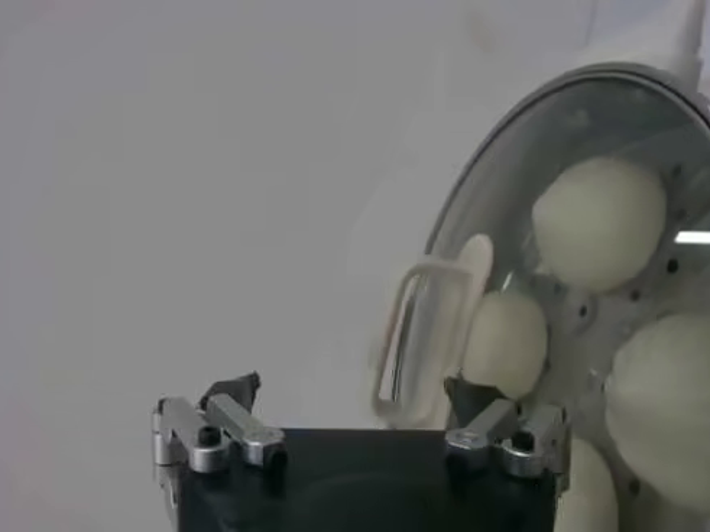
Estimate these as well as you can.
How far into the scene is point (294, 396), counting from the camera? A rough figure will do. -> ~22 inches
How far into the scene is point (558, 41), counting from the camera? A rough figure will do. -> ~23 inches
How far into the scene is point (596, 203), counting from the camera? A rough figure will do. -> ~11 inches
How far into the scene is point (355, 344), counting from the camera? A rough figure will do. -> ~22 inches
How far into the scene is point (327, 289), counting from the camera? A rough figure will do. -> ~22 inches
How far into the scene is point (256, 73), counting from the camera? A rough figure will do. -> ~21 inches
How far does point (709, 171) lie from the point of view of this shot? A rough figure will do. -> ~9 inches
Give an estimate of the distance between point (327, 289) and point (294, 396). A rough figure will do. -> ~5 inches
